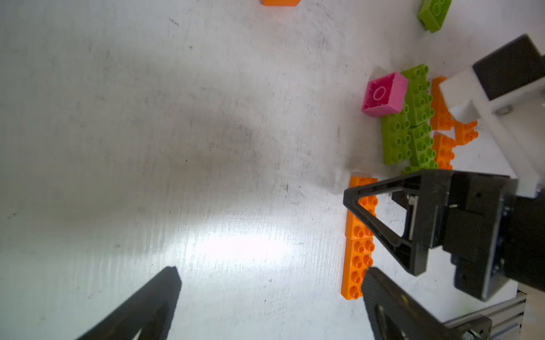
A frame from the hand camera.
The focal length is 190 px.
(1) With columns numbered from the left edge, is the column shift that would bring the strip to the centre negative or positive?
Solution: negative
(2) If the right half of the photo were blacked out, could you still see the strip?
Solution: no
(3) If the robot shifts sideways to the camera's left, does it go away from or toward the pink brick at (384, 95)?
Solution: away from
